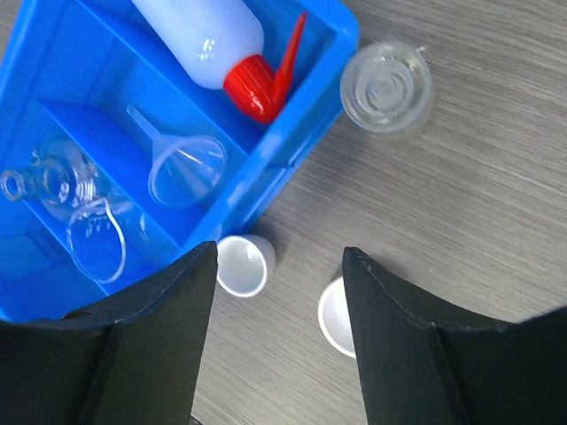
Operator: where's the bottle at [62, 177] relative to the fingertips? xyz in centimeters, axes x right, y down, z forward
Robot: -17.0, -4.5, 11.8
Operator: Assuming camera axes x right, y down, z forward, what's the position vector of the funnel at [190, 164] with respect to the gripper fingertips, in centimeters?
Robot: -7.0, -5.5, 11.5
